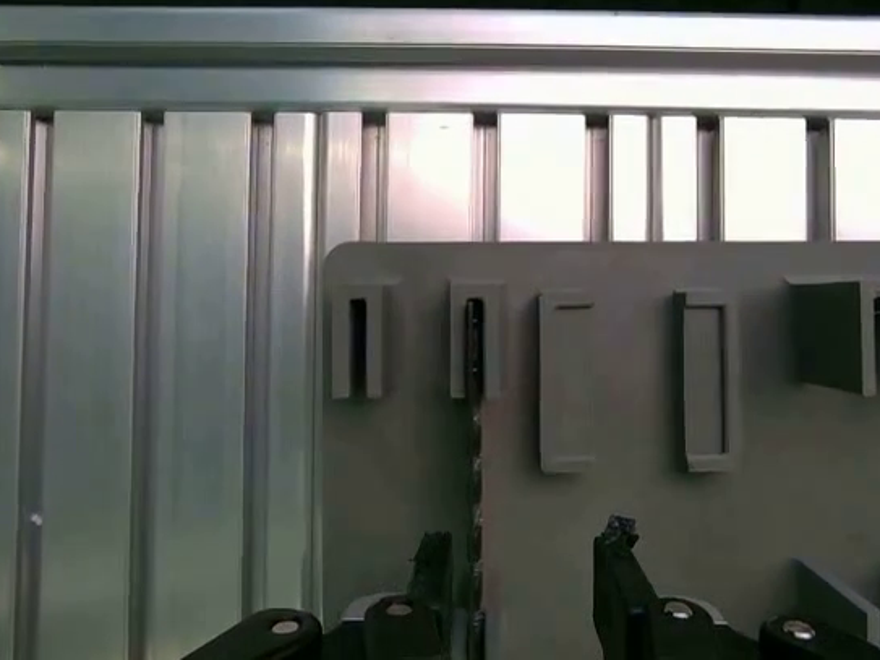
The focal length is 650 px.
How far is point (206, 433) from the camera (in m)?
0.224
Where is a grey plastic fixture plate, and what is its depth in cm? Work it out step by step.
Position in the image: (652, 401)
Edges: (655, 245), (655, 584)
Apparent size = 584 - 245 = 339 px
Real size ~ 11.6 cm
Depth = focal length * real size / apparent size = 650 * 11.6 / 339 = 22.2 cm
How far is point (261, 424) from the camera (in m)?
0.224
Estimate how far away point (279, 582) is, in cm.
22.3
